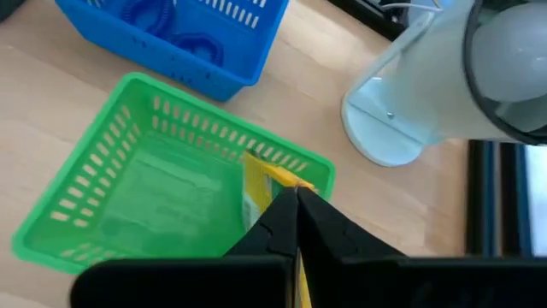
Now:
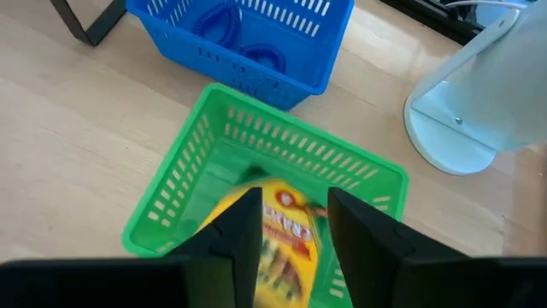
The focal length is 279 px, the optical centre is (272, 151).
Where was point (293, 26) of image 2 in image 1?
[233, 17]
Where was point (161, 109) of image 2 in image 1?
[82, 99]
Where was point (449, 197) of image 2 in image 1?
[380, 188]
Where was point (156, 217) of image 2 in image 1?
[65, 217]
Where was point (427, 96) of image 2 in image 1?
[362, 91]
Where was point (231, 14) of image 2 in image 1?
[164, 0]
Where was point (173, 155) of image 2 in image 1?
[83, 149]
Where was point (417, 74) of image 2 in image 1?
[355, 70]
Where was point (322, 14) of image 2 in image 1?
[261, 6]
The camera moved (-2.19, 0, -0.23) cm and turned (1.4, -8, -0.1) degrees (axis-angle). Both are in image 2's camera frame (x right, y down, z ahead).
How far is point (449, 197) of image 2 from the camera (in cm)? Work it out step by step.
Same point in image 1: (380, 188)
Lens distortion: small
With the camera's turn undone = (380, 188) rotated by (-1.4, 8, 0.1) degrees = (428, 198)
Parallax in x = 428 - 449 = -21 px
Pixels from centre = 428 - 272 = 156 px
Depth = (focal length * move right - pixels from centre * move ahead) / parallax = (279 * (-2.19) - 156 * (-0.23)) / (-21) = (-611.01 - (-35.88)) / (-21) = -575.13 / (-21) = 27.4 cm
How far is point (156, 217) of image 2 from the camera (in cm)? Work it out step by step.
Same point in image 1: (65, 217)
Lens distortion: small
With the camera's turn undone = (65, 217) rotated by (-1.4, 8, 0.1) degrees = (119, 218)
Parallax in x = 119 - 156 = -37 px
Pixels from centre = 119 - 272 = -153 px
Depth = (focal length * move right - pixels from centre * move ahead) / parallax = (279 * (-2.19) - (-153) * (-0.23)) / (-37) = (-611.01 - 35.19) / (-37) = -646.2 / (-37) = 17.5 cm
